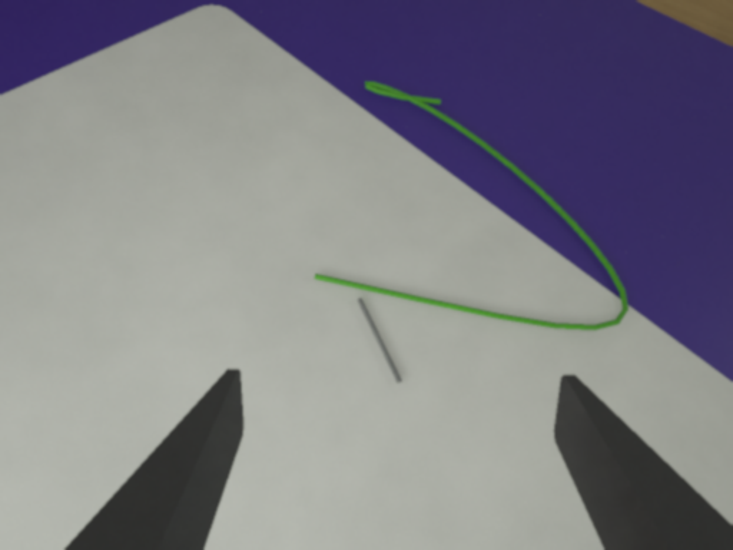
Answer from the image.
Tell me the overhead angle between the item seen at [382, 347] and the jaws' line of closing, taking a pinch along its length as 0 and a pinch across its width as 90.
Approximately 65°
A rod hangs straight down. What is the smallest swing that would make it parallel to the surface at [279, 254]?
Approximately 90°
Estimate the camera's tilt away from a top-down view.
Approximately 34°
